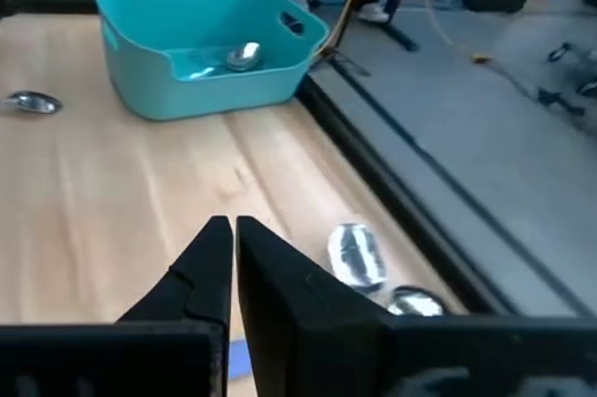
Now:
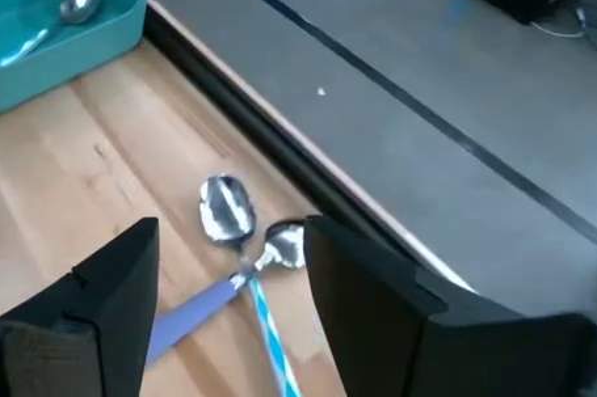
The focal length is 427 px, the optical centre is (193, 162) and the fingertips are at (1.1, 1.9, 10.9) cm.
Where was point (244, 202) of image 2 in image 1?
[375, 254]
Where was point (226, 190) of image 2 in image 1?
[359, 237]
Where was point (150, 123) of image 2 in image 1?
[288, 164]
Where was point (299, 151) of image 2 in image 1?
[434, 222]
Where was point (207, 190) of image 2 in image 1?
[339, 233]
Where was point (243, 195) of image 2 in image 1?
[374, 248]
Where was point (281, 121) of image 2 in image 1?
[415, 189]
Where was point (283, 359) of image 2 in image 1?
out of view
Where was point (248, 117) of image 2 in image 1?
[384, 181]
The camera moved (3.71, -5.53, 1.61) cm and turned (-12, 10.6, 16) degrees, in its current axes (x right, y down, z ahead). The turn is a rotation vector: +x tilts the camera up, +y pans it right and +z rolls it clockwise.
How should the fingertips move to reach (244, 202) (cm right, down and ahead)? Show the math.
In image 1: (375, 254)
Lens distortion: small
With the camera's turn undone = (375, 254) rotated by (12, -10.6, -16) degrees = (291, 122)
Disparity in y = 122 - 202 = -80 px
Pixels from centre = 122 - 162 = -40 px
Depth = (focal length * move down - pixels from centre * move ahead) / disparity = (427 * (-5.53) - (-40) * 1.61) / (-80) = (-2361.31 - (-64.4)) / (-80) = -2296.91 / (-80) = 28.7 cm
Right of the camera = (x - centre x) * depth / focal length = (244 - 193) * 28.7 / 427 = 3.4 cm
Down from the camera = (y - centre y) * depth / focal length = (202 - 162) * 28.7 / 427 = 2.7 cm
Offset = (right, down, depth) - fingertips = (3.4, 2.7, 28.7) - (1.1, 1.9, 10.9) = (2.3, 0.8, 17.8) cm
Between the fingers? no
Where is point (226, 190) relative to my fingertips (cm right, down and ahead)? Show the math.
In image 1: (359, 237)
Lens distortion: small
With the camera's turn undone = (359, 237) rotated by (12, -10.6, -16) degrees = (275, 111)
Disparity in y = 111 - 190 = -79 px
Pixels from centre = 111 - 162 = -51 px
Depth = (focal length * move down - pixels from centre * move ahead) / disparity = (427 * (-5.53) - (-51) * 1.61) / (-79) = (-2361.31 - (-82.11)) / (-79) = -2279.2 / (-79) = 28.9 cm
Right of the camera = (x - centre x) * depth / focal length = (226 - 193) * 28.9 / 427 = 2.2 cm
Down from the camera = (y - centre y) * depth / focal length = (190 - 162) * 28.9 / 427 = 1.9 cm
Offset = (right, down, depth) - fingertips = (2.2, 1.9, 28.9) - (1.1, 1.9, 10.9) = (1.1, 0.0, 18.0) cm
Between the fingers? no
